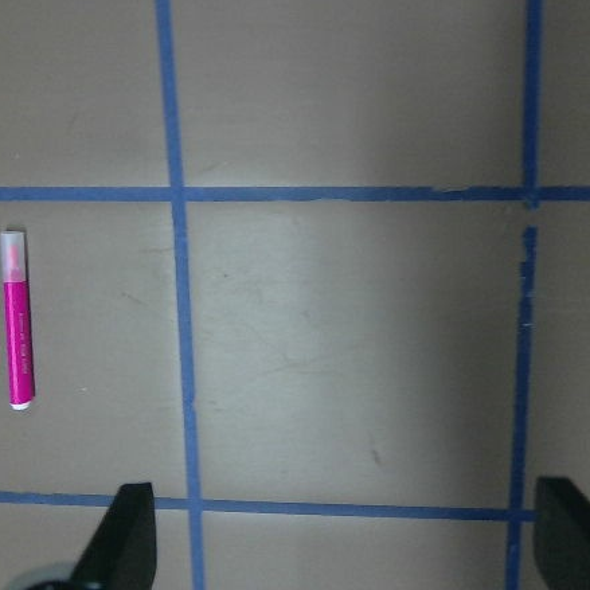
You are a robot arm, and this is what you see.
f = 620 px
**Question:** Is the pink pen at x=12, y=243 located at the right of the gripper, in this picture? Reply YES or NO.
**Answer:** NO

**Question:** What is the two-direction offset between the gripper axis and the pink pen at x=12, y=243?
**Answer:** 21.5 cm to the left and 4.3 cm up

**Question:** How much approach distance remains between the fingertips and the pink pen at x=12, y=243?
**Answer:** 29.0 cm

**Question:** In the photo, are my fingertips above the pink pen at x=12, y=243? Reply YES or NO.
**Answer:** NO

